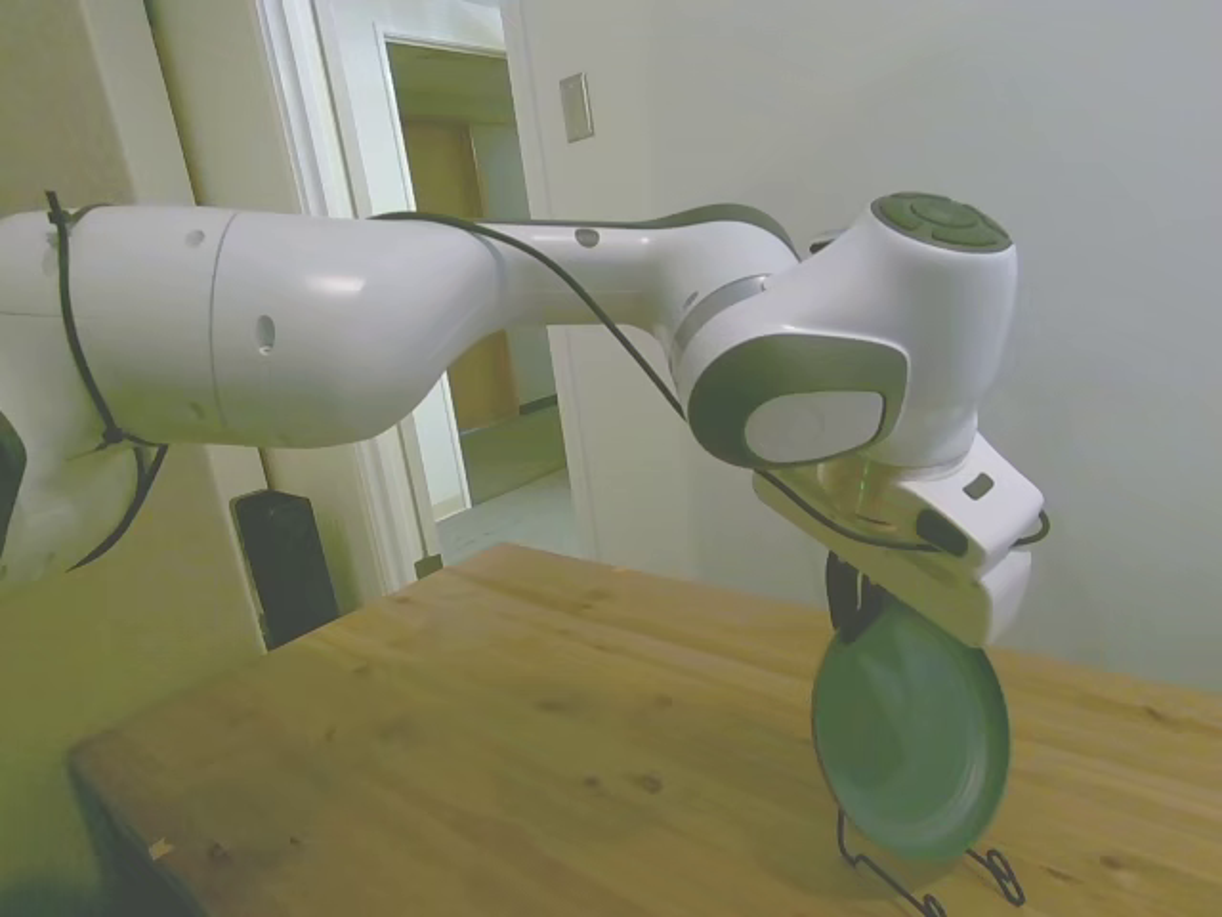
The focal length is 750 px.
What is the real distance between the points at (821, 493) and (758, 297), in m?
0.191
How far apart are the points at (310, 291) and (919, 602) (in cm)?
40.1
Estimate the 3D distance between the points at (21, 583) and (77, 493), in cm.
4.4
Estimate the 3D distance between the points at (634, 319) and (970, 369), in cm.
19.4
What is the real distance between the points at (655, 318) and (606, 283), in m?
0.036
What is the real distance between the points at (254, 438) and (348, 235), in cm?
9.9
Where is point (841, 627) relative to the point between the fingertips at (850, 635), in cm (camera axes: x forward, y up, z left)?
-1.3, 0.9, 1.2
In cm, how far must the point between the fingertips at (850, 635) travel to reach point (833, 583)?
6.1
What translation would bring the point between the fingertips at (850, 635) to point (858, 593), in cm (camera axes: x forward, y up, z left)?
-5.0, 4.2, 1.1
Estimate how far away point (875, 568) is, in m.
0.501
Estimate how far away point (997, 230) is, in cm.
35.2
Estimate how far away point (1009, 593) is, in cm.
42.7
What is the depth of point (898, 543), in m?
0.476
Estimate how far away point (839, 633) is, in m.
0.583
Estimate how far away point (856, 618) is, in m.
0.556
